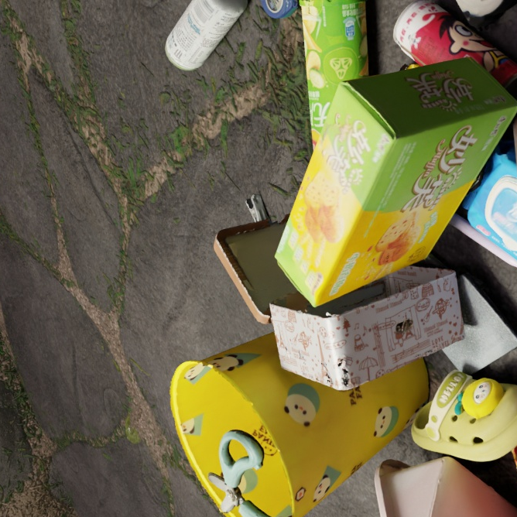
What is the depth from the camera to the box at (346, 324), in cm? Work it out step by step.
Edge pixels: (214, 250), (463, 325)
Actual size across the line of sight ≈ 29.2 cm
Apparent size = √((463 − 214)² + (325 − 250)²) = 260 px
Focal length ≈ 710 px
Distance from the camera = focal length × actual size ÷ apparent size = 710 × 29.2 ÷ 260 = 79.7 cm
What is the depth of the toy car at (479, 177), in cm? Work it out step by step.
Edge pixels: (407, 62), (480, 182)
Actual size across the line of sight ≈ 13.9 cm
Apparent size = √((480 − 407)² + (182 − 62)²) = 140 px
Distance from the camera = focal length × actual size ÷ apparent size = 710 × 13.9 ÷ 140 = 70.5 cm
